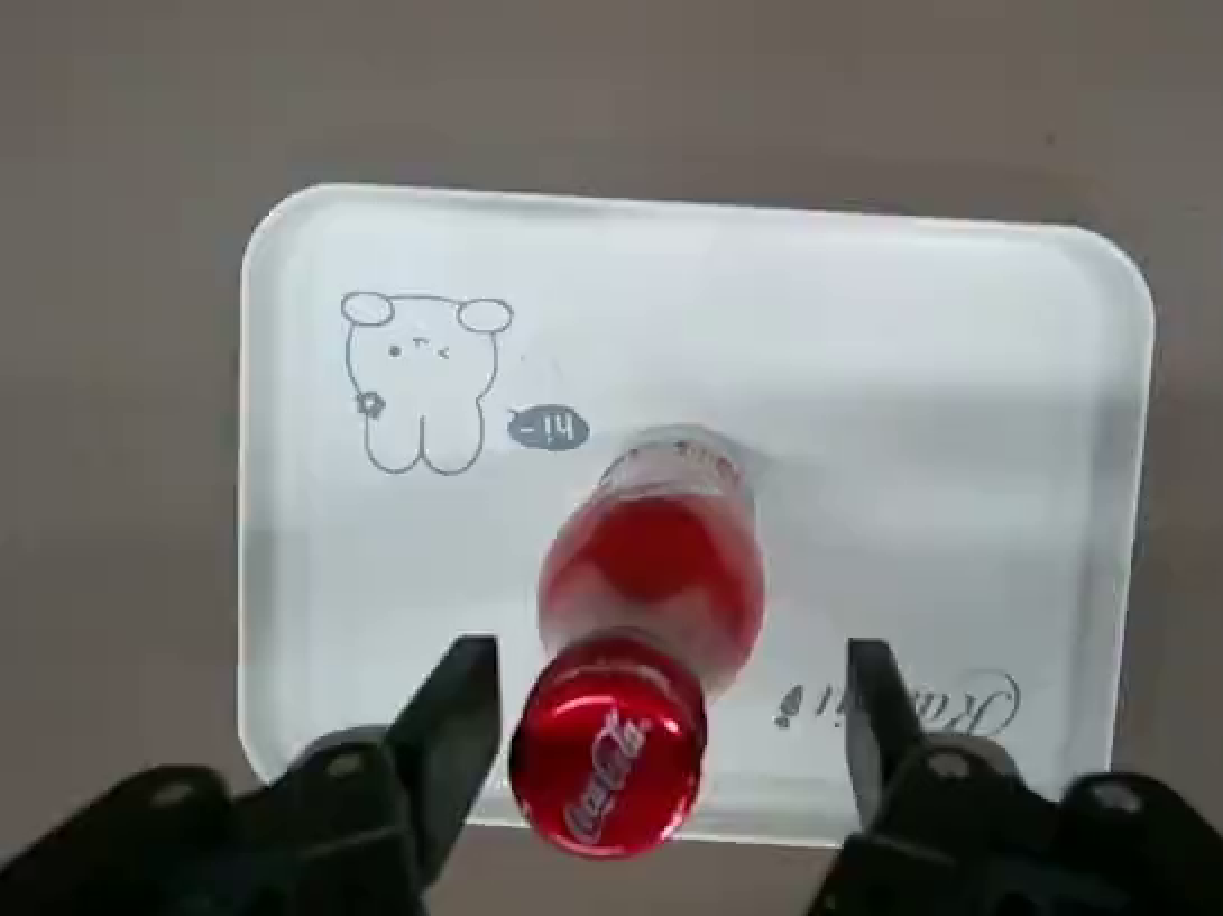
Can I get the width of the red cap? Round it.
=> 3 cm.
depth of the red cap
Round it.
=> 12 cm.
